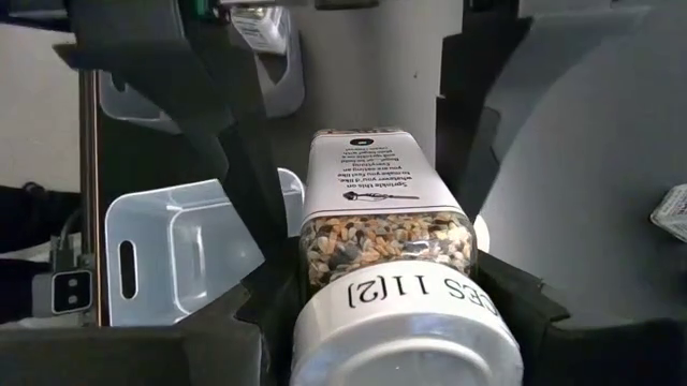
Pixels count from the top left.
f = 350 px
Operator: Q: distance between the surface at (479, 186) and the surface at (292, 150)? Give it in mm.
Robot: 319
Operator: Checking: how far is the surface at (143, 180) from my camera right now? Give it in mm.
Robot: 412
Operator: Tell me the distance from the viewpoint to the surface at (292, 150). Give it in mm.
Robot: 390
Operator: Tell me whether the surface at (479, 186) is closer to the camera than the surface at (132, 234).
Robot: Yes.
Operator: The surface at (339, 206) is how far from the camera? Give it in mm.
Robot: 81
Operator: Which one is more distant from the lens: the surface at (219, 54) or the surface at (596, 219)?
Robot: surface at (596, 219)
